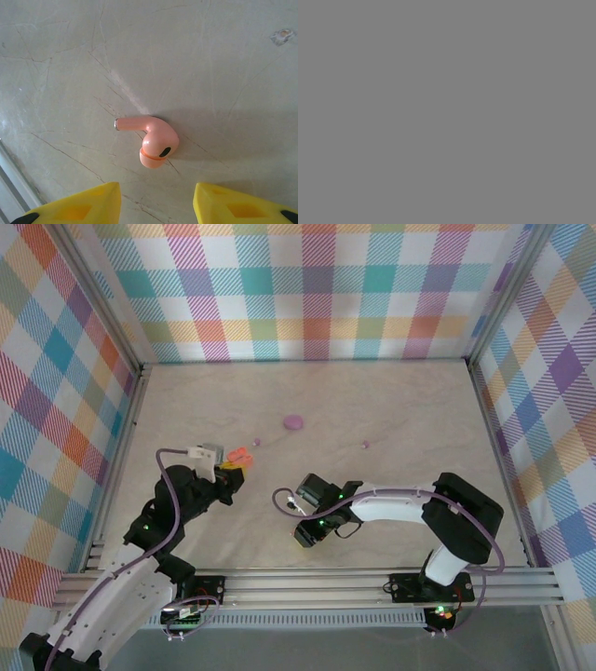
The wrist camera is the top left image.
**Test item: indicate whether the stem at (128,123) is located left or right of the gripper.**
left

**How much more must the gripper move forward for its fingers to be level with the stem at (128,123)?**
approx. 1.7 centimeters

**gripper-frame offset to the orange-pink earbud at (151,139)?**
left by 0.3 centimeters, up by 2.6 centimeters, forward by 0.6 centimeters

